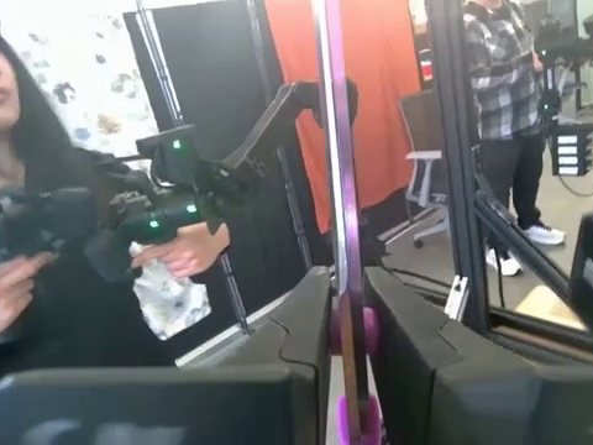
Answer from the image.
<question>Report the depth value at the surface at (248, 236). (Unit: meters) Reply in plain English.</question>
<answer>The camera is 2.21 m from the surface at (248, 236).</answer>
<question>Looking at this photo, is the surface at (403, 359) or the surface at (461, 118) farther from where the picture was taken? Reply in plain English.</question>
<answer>Looks like the surface at (461, 118).</answer>
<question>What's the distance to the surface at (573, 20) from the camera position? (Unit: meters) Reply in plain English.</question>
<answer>I'd estimate 2.84 m.</answer>
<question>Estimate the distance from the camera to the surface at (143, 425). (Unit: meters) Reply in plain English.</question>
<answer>About 0.04 m from the camera.</answer>
